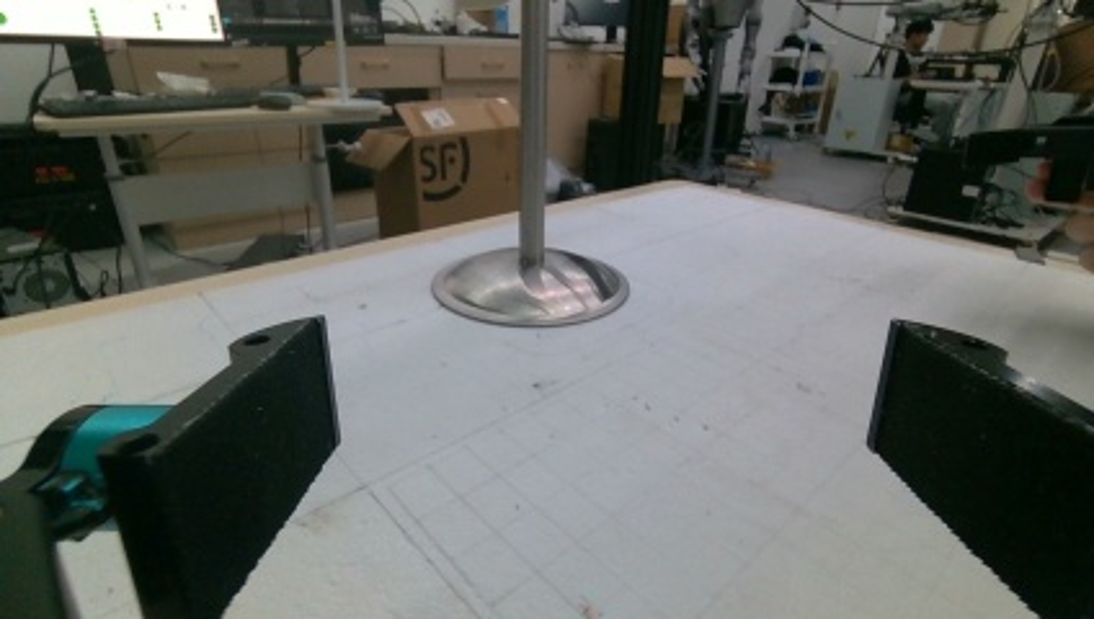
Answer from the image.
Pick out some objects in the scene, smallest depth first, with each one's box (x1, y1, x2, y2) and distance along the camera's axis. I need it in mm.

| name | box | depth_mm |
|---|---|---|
| white desk | [0, 183, 1094, 619] | 260 |
| metal stand | [431, 3, 630, 328] | 414 |
| black keyboard | [39, 85, 323, 119] | 1527 |
| metal stand | [614, 3, 668, 188] | 1594 |
| metal stand | [307, 0, 377, 111] | 1620 |
| white desk | [34, 103, 390, 286] | 1720 |
| wooden cabinet | [111, 46, 289, 93] | 1775 |
| cardboard box | [348, 98, 521, 237] | 1997 |
| wooden cabinet | [302, 46, 441, 90] | 2570 |
| wooden cabinet | [441, 44, 521, 106] | 2928 |
| cardboard box | [601, 54, 699, 124] | 3242 |
| wooden cabinet | [547, 49, 606, 173] | 3306 |
| metal stand | [663, 28, 759, 186] | 3777 |

